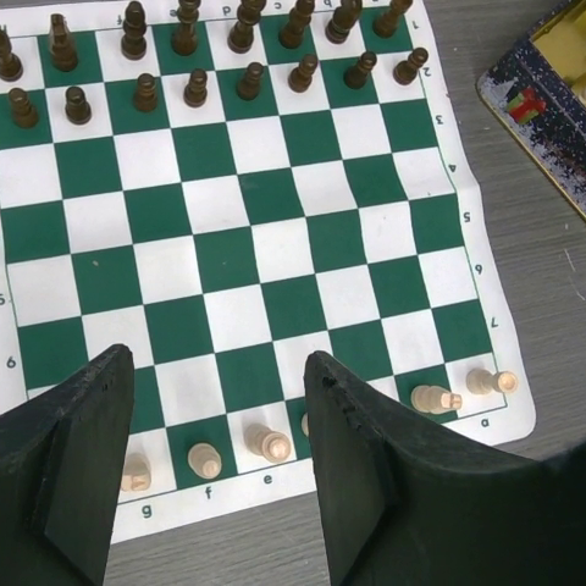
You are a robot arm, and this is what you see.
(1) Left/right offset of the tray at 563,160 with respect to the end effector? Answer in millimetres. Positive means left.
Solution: -236
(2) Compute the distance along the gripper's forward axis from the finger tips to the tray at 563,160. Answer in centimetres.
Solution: 22.2
